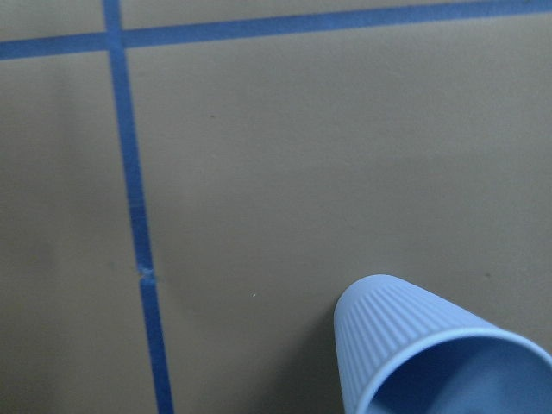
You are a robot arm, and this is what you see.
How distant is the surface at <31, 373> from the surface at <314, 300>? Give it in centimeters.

roughly 17.3 centimeters

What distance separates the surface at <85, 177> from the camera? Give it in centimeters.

roughly 22.5 centimeters

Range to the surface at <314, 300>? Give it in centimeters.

roughly 23.9 centimeters

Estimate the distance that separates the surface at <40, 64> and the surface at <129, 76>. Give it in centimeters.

roughly 4.9 centimeters

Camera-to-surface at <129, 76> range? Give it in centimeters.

roughly 21.9 centimeters

